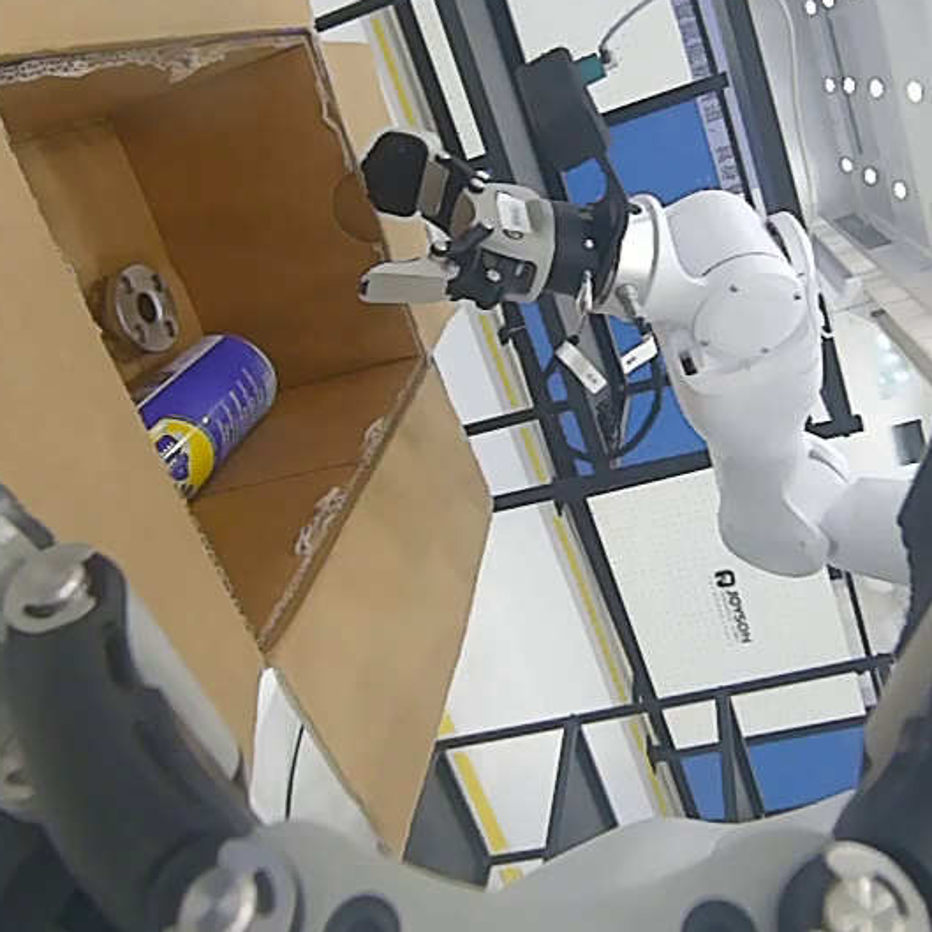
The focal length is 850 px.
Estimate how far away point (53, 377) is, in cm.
23.0
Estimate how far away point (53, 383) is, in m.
0.230
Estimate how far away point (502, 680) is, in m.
2.743
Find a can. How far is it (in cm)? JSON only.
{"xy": [208, 397], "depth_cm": 48.6}
